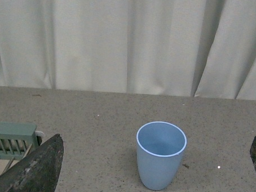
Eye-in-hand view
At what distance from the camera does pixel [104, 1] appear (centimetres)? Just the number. 54.6
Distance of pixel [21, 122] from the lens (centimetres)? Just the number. 54.6
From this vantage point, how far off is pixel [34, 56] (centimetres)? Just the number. 64.5
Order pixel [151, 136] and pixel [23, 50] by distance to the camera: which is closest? pixel [151, 136]
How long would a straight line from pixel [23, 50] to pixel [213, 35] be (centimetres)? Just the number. 51.7
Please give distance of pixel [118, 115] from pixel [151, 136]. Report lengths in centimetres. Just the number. 19.1
